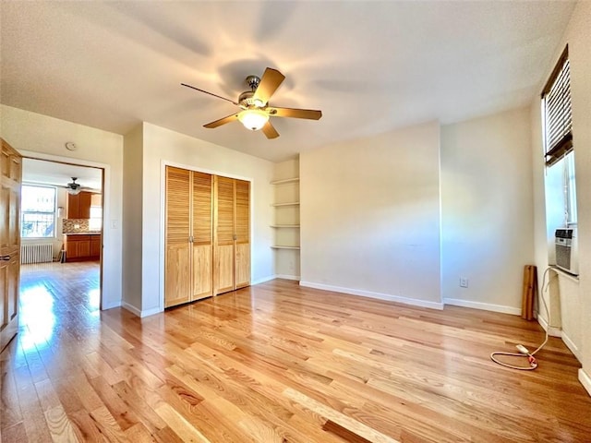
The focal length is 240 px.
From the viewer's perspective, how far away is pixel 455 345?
89.0 inches

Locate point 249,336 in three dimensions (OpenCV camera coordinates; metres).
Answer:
(-0.48, 1.21, 2.50)

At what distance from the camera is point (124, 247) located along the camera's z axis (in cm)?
354

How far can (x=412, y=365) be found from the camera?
196 cm

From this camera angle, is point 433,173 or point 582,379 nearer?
point 582,379

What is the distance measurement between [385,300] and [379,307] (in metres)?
0.38

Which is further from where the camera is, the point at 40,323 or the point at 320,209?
the point at 320,209

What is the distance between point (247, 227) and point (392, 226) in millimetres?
2675

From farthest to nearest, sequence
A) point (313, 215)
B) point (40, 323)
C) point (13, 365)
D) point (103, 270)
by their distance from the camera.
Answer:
point (313, 215), point (103, 270), point (40, 323), point (13, 365)

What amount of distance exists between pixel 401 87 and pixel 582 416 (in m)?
2.83

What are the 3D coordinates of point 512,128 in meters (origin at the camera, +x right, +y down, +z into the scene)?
(2.82, -1.20, 3.06)

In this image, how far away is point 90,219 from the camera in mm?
8500

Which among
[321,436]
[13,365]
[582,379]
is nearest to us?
[321,436]

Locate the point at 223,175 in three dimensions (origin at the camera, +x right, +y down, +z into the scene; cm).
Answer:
(-128, -81, 421)

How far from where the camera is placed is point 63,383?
5.76ft

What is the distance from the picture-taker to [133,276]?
3338mm

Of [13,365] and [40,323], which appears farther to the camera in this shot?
[40,323]

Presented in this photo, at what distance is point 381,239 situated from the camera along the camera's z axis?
3.76 metres

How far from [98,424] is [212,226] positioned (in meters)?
2.87

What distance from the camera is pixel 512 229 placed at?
3.06 m

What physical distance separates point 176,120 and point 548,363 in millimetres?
4612

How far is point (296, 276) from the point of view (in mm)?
5098

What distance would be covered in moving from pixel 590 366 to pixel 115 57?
4229mm
